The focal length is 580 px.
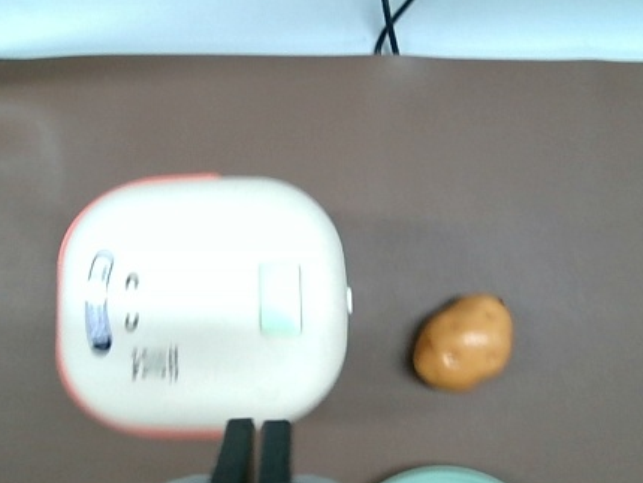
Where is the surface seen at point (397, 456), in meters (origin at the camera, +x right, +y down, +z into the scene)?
(0.067, 0.192, 0.516)

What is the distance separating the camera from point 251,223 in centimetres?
35.9

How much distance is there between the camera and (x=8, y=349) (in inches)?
21.60

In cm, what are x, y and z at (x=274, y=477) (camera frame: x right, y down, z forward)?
(-1.0, 4.9, 11.9)

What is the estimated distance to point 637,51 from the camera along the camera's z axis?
556 millimetres

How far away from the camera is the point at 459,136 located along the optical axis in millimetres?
551

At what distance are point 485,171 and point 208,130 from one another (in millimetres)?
269

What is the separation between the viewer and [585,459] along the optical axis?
0.508 meters

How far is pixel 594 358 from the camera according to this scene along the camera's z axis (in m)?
0.519

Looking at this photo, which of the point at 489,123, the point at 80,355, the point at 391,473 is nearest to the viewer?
the point at 80,355

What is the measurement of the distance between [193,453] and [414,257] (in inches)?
10.75

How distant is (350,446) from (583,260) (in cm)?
27.1

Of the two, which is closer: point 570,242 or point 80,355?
point 80,355

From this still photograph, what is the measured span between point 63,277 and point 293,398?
0.169 meters

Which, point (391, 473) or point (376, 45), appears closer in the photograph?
point (391, 473)

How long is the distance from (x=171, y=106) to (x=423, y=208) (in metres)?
0.268

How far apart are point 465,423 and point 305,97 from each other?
33.9 centimetres

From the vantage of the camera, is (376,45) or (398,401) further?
(376,45)

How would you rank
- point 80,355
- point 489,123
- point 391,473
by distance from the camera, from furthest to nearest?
point 489,123, point 391,473, point 80,355

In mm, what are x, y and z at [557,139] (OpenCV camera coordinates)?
(221, -96, 546)

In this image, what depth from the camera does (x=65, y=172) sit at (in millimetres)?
568

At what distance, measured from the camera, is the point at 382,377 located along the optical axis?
52.6 centimetres

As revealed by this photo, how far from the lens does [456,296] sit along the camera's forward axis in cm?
53.2
